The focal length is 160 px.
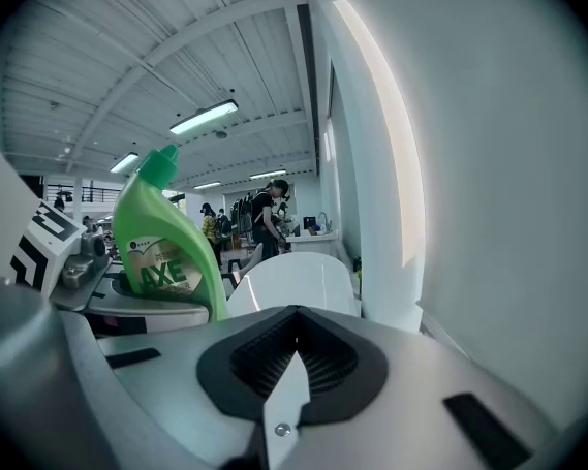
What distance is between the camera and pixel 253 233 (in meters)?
1.719

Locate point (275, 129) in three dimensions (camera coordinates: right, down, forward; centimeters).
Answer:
(-38.9, -217.4, 284.8)

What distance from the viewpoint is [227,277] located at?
43.07 inches

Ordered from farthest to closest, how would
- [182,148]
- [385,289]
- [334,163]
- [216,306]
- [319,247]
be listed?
[182,148] > [334,163] > [319,247] > [385,289] > [216,306]

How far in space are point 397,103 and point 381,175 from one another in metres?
0.279

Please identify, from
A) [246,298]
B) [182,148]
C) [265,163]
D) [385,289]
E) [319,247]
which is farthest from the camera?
[265,163]

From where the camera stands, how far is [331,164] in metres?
2.161

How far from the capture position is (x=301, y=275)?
3.467ft

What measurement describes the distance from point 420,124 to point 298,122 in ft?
8.796

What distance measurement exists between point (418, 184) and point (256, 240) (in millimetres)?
1539

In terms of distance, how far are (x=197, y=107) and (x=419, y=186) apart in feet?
9.967

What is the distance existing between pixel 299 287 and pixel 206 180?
4223 mm

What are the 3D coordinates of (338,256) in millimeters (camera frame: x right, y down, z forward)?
(429, 211, 1471)

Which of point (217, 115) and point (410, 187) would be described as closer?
point (410, 187)

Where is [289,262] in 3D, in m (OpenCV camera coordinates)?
(-0.032, 0.213, 1.182)

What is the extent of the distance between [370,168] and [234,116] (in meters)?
2.909

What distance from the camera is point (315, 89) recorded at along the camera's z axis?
1.694m

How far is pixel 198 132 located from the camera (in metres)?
2.535

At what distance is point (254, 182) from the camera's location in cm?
382.4

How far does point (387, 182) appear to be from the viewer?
18.04 inches

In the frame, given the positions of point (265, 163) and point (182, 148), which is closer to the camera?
point (182, 148)

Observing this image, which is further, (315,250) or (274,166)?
(274,166)

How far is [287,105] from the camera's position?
85.64 inches
